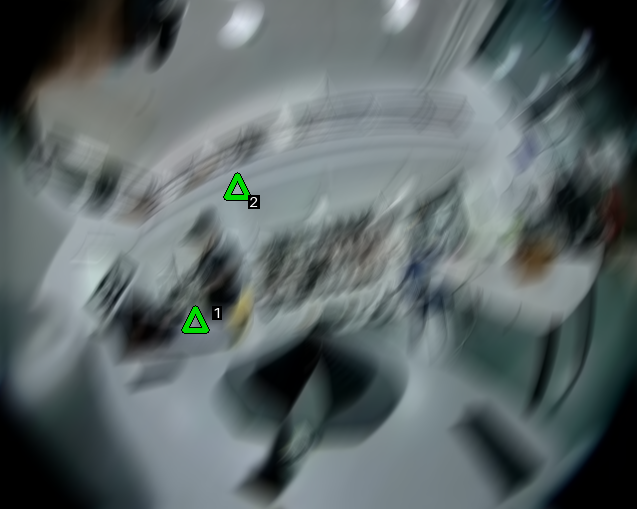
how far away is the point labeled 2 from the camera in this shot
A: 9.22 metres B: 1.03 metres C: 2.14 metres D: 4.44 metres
C
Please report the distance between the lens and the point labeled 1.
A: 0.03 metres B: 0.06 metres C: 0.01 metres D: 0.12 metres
D
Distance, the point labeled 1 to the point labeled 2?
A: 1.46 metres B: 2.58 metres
B
